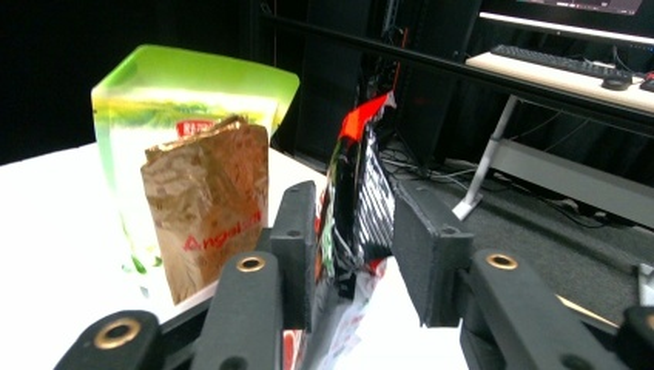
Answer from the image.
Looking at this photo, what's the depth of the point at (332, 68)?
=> 5.0 feet
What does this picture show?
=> A dark robotic gripper holds a shiny black and red packet over a white table, next to other packaging.
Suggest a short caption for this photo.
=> Gripper grasping a shiny packet
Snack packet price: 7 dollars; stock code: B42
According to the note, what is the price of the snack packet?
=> 7 dollars
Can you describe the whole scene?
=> Two dark gripper jaws close around a shiny packet above a white table, with a brown packet and a green and white pouch standing to the left. In the background on the right, a desk holds a keyboard and a mouse, with part of a screen above. The floor beneath is grey, with loose cables running across it.
